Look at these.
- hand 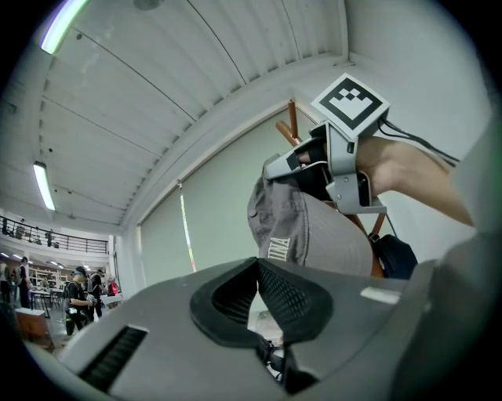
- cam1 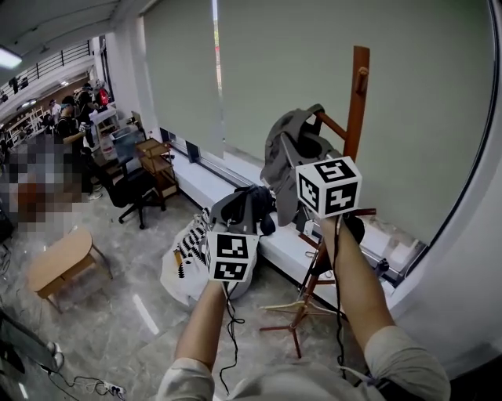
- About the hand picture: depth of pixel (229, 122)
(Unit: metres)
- Roughly 1.13 meters.
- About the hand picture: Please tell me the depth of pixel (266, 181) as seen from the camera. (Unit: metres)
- It's 0.20 meters away.
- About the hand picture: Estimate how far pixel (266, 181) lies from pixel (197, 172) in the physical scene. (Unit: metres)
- Approximately 1.42 meters.
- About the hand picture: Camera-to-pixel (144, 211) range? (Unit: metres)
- Around 1.68 meters.
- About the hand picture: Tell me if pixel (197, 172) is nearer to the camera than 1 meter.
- No.
